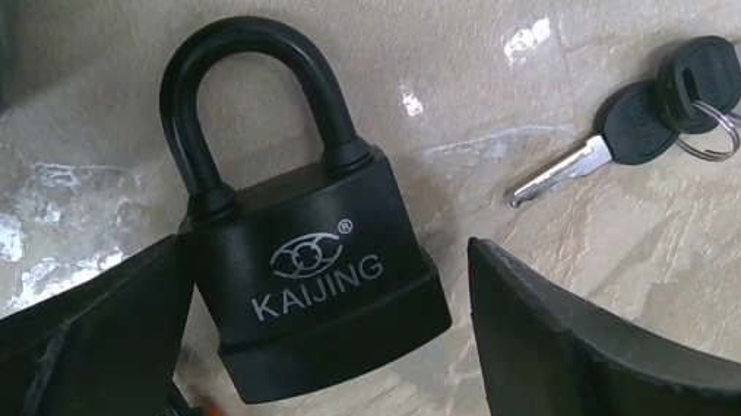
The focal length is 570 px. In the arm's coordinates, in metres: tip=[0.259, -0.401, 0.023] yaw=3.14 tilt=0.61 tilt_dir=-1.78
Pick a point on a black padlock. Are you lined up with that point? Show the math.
Black padlock: at (316, 279)
Where the gripper would land, going straight down: (328, 250)
Offset right in the image ≈ -0.004 m
Offset up in the image ≈ 0.001 m
Image right, in the arm's axes = (cos(yaw), sin(yaw)) = (cos(3.14), sin(3.14)) = (-1.000, 0.002)
Image up, in the arm's axes = (-sin(yaw), cos(yaw)) = (-0.002, -1.000)
Move = offset right · image right + offset up · image up = -0.004 · (-1.000, 0.002) + 0.001 · (-0.002, -1.000) = (0.004, -0.001) m
Target = tip + move = (0.259, -0.401) + (0.004, -0.001) = (0.263, -0.402) m
Distance to move = √(0.004² + (-0.001)²) = 0.004 m
Lined up (within 0.02 m)? 0.004 < 0.02, so yes
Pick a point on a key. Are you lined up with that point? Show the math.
Key: at (632, 136)
Where the gripper would land, going straight down: (328, 250)
Offset right in the image ≈ 0.085 m
Offset up in the image ≈ 0.027 m
Image right, in the arm's axes = (cos(yaw), sin(yaw)) = (cos(3.14), sin(3.14)) = (-1.000, 0.002)
Image up, in the arm's axes = (-sin(yaw), cos(yaw)) = (-0.002, -1.000)
Move = offset right · image right + offset up · image up = 0.085 · (-1.000, 0.002) + 0.027 · (-0.002, -1.000) = (-0.085, -0.027) m
Target = tip + move = (0.259, -0.401) + (-0.085, -0.027) = (0.174, -0.428) m
Distance to move = √((-0.085)² + (-0.027)²) = 0.089 m
Lined up (within 0.02 m)? 0.089 ≥ 0.02, so no
